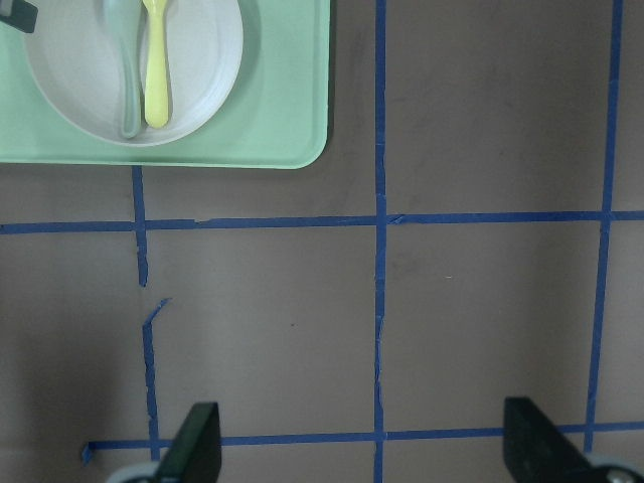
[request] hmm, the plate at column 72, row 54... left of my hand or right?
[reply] left
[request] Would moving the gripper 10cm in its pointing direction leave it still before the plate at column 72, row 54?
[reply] yes
